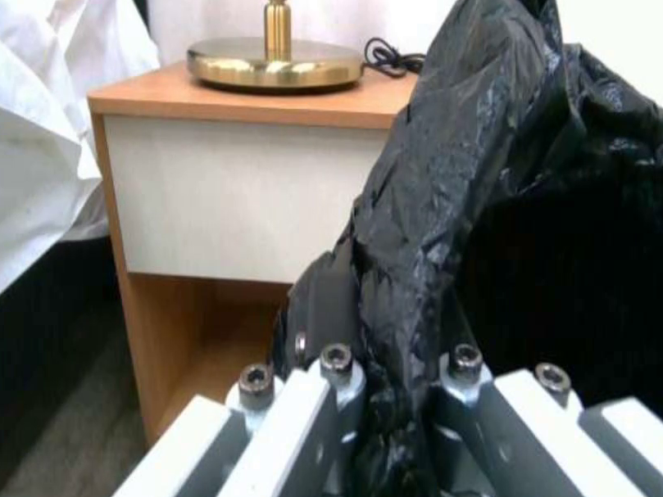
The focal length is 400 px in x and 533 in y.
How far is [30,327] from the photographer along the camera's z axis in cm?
48.9

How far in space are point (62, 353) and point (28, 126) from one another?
26.15 inches

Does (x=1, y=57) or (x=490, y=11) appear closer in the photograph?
(x=490, y=11)

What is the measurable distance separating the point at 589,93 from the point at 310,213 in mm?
320

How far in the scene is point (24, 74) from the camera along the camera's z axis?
27.5 cm

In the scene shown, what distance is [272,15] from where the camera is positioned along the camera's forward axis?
0.507 m

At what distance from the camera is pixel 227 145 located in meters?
0.427

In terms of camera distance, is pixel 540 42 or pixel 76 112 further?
pixel 76 112

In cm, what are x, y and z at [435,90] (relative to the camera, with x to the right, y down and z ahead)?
(3.5, -3.9, 13.3)

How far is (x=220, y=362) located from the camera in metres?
0.708

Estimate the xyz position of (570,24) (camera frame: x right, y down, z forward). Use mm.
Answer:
(436, -307, 724)

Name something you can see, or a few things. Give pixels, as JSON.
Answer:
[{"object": "black bag", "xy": [470, 186]}]

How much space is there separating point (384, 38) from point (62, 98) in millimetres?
568

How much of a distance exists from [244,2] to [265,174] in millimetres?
422

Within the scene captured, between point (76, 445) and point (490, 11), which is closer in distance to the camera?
point (490, 11)

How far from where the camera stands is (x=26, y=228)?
0.332 meters

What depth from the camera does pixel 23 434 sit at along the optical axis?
65.9 centimetres

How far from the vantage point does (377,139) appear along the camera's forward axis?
0.417 metres
